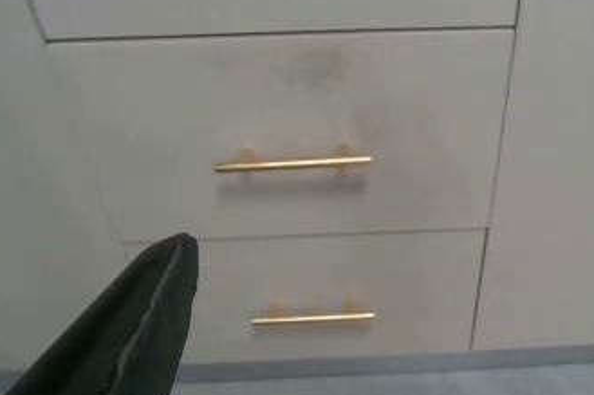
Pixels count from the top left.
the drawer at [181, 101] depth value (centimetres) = 54.2
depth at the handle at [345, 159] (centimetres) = 57.8
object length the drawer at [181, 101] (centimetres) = 39.4
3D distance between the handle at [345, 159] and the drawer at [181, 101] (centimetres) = 15.9
